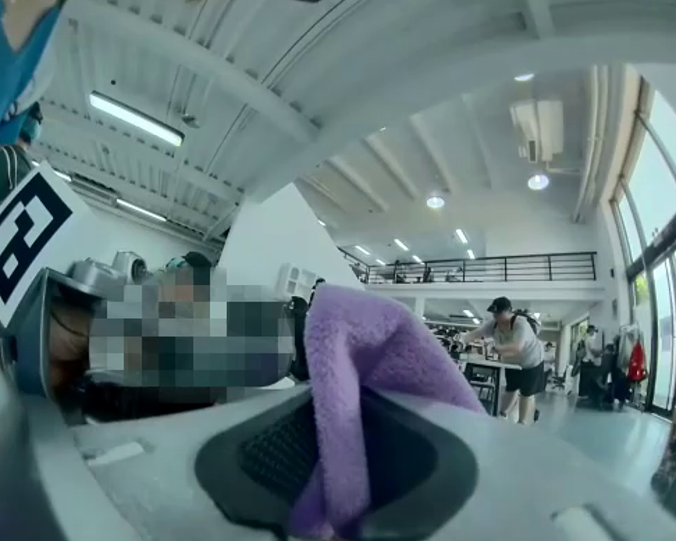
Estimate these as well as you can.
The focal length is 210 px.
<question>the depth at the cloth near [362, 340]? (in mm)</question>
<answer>89 millimetres</answer>
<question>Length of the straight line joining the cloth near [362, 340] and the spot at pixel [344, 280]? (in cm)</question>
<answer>498.4 centimetres</answer>
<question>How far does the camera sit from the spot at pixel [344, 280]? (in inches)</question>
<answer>199.5 inches</answer>
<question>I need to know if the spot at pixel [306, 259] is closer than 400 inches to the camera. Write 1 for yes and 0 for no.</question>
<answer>1</answer>
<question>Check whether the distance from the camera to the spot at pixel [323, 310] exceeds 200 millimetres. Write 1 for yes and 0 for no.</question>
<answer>0</answer>
